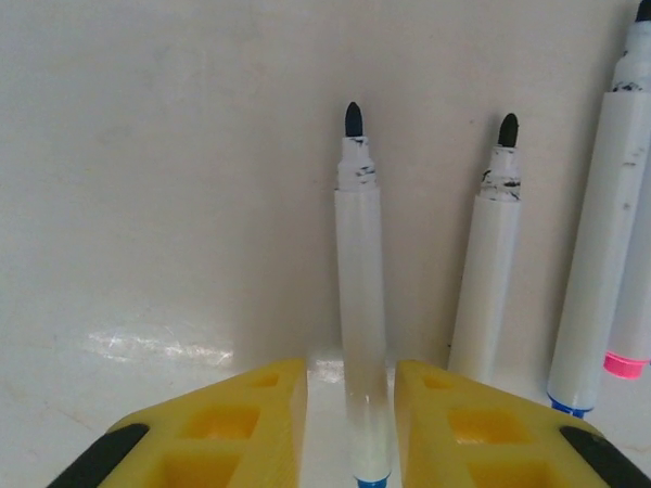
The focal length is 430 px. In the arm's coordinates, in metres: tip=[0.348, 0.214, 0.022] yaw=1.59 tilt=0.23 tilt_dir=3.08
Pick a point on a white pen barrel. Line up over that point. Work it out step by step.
White pen barrel: at (358, 208)
Spot straight below the gripper: (351, 380)
Gap right in the image ≈ 0.002 m
Gap up in the image ≈ 0.038 m
Image right, in the arm's axes = (cos(yaw), sin(yaw)) = (cos(1.59), sin(1.59)) = (-0.019, 1.000)
Image up, in the arm's axes = (-sin(yaw), cos(yaw)) = (-1.000, -0.019)
Move = gap right · image right + gap up · image up = 0.002 · (-0.019, 1.000) + 0.038 · (-1.000, -0.019) = (-0.038, 0.001) m
New position = tip + move = (0.348, 0.214) + (-0.038, 0.001) = (0.310, 0.215) m
Distance to move = √((-0.038)² + 0.001²) = 0.038 m
Lined up before the move (within 0.02 m)? 0.038 ≥ 0.02, so no
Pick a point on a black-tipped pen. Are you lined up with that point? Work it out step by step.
Black-tipped pen: at (353, 116)
Spot straight below the gripper: (351, 380)
Gap right in the image ≈ 0.001 m
Gap up in the image ≈ 0.056 m
Image right, in the arm's axes = (cos(yaw), sin(yaw)) = (cos(1.59), sin(1.59)) = (-0.019, 1.000)
Image up, in the arm's axes = (-sin(yaw), cos(yaw)) = (-1.000, -0.019)
Move = gap right · image right + gap up · image up = 0.001 · (-0.019, 1.000) + 0.056 · (-1.000, -0.019) = (-0.056, 0.000) m
New position = tip + move = (0.348, 0.214) + (-0.056, 0.000) = (0.292, 0.214) m
Distance to move = √((-0.056)² + 0.000²) = 0.056 m
Lined up (within 0.02 m)? 0.056 ≥ 0.02, so no
